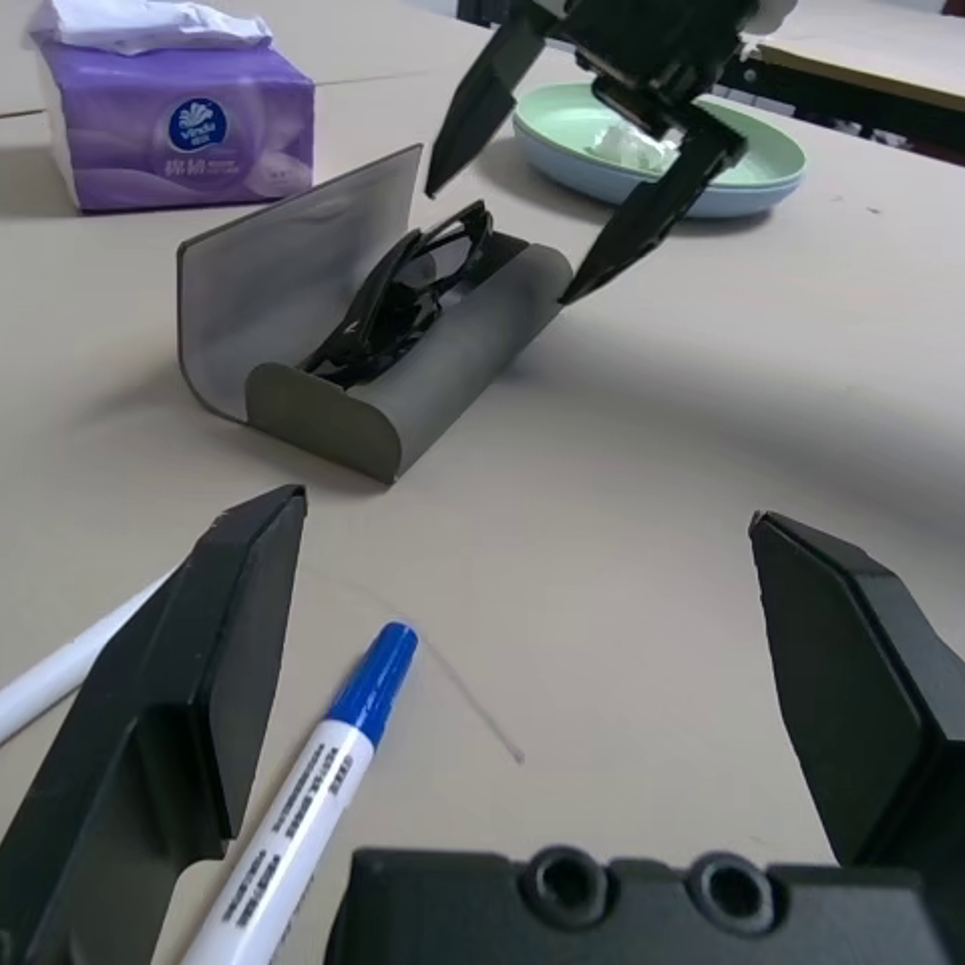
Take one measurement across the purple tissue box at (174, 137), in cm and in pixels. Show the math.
Physical span: about 7.5 cm
Opposite edges: (173, 206), (177, 49)
Span in pixels = sqrt((177 - 173)^2 + (206 - 49)^2) = 157 px
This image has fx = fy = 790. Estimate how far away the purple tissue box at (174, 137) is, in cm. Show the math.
Depth = focal length * physical span / span in pixels = 790 * 7.5 / 157 = 37.7 cm
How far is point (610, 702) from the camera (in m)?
0.207
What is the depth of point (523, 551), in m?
0.246
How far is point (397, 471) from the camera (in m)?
0.256
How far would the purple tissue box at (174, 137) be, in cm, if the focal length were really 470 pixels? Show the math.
Depth = focal length * physical span / span in pixels = 470 * 7.5 / 157 = 22.5 cm
